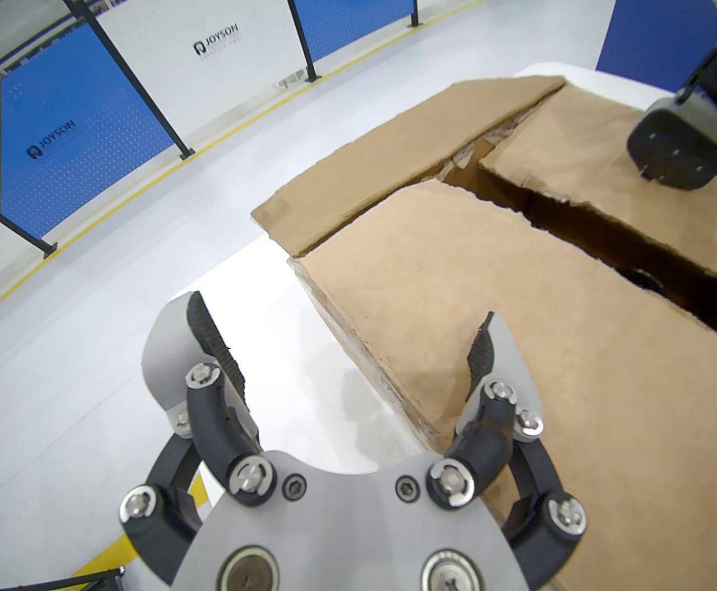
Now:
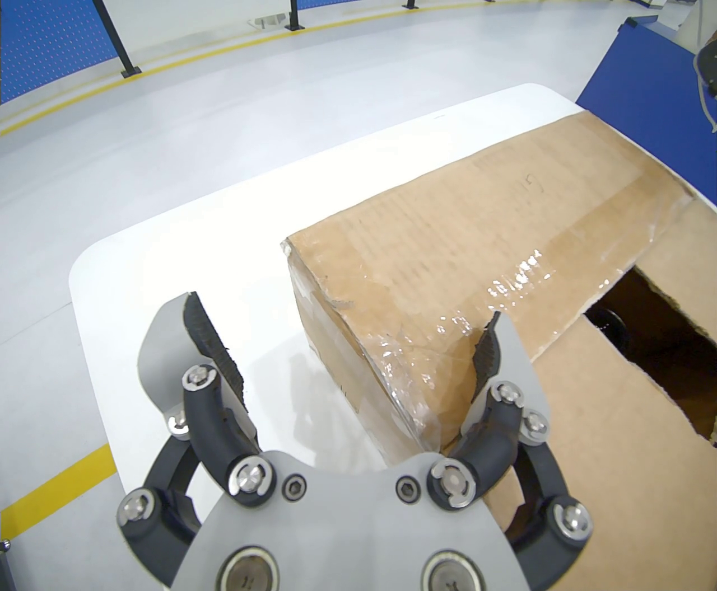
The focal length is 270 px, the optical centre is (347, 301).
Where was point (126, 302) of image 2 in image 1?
hidden
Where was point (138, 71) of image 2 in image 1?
[192, 152]
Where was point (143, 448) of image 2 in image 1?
hidden
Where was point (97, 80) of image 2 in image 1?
[162, 167]
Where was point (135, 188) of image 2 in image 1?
[204, 249]
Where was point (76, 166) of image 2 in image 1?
[157, 240]
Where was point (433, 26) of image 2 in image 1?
[441, 35]
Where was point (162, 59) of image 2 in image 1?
[209, 137]
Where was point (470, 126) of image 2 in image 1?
hidden
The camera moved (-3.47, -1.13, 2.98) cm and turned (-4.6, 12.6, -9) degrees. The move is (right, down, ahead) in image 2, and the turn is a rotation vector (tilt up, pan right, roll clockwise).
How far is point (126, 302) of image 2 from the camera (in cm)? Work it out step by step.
Same point in image 1: hidden, so can't triangulate
Depth ≈ 28.7 cm
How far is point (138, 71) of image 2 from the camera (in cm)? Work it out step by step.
Same point in image 1: (192, 152)
Lens distortion: too large to triangulate
Depth ≈ 180.7 cm
